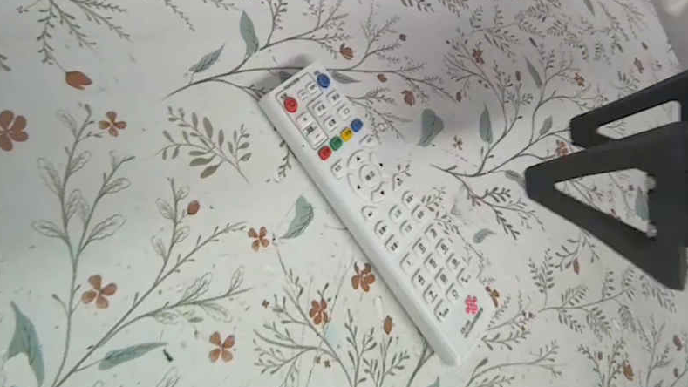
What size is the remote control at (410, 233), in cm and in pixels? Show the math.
Actual span ≈ 18.6 cm
Edge pixels: (298, 72), (481, 334)
Span in the image = sqrt((481 - 298)^2 + (334 - 72)^2) = 320 px
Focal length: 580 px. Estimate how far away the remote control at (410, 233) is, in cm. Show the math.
Depth = focal length * actual span / span in the image = 580 * 18.6 / 320 = 33.7 cm
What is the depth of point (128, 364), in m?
0.258
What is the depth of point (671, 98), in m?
0.328
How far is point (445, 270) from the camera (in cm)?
34.5
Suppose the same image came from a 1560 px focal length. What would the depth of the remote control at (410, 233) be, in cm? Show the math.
Depth = focal length * actual span / span in the image = 1560 * 18.6 / 320 = 90.7 cm
